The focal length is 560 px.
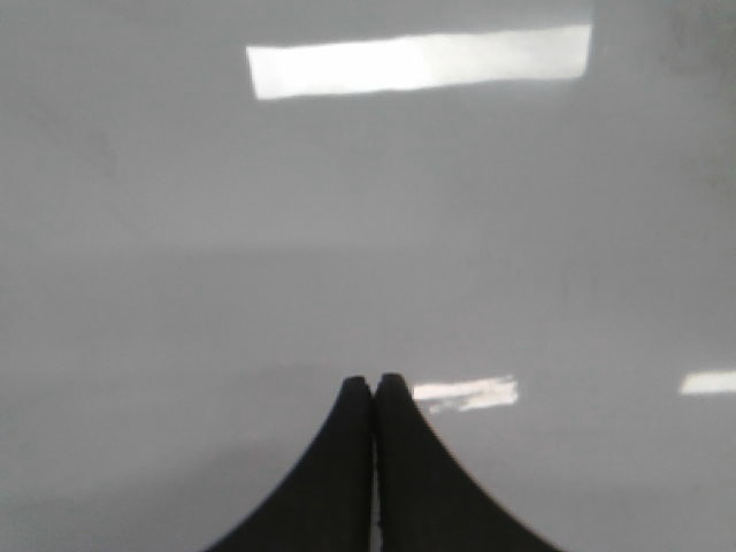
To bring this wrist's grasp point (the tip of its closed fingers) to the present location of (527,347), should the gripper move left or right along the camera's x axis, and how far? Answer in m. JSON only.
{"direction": "right", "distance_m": 0.043}

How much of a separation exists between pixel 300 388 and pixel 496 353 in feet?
0.182

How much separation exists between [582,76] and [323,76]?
76 mm

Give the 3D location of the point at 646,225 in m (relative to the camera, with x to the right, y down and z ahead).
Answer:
(0.078, -0.011, 0.161)

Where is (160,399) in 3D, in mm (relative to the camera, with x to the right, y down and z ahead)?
(-59, 38, 158)

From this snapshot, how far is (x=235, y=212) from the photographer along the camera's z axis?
0.163m

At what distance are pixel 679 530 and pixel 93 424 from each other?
16.2 cm

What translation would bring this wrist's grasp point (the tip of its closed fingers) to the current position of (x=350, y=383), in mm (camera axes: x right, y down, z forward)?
(-5, -9, -9)

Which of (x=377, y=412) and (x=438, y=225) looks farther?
(x=438, y=225)

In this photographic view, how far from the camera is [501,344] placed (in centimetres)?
15.8

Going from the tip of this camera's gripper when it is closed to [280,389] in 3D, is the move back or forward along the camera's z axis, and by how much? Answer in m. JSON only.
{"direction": "forward", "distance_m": 0.040}

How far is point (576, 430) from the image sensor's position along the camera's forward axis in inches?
6.09

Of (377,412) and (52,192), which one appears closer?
(377,412)

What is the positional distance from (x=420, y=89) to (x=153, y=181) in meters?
0.082

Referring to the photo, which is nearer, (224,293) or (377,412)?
(377,412)

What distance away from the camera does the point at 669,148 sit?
163 mm

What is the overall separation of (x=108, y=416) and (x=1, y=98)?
0.323 feet

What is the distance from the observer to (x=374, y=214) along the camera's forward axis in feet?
0.532

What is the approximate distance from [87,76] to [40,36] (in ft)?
0.064

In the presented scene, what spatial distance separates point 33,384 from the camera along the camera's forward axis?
0.159 metres

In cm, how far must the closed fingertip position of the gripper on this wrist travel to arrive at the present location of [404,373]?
4.3

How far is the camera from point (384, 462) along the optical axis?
83 millimetres

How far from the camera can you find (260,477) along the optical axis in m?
0.155

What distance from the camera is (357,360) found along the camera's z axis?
0.158 m

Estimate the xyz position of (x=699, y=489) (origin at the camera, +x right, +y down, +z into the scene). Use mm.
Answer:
(88, 61, 153)
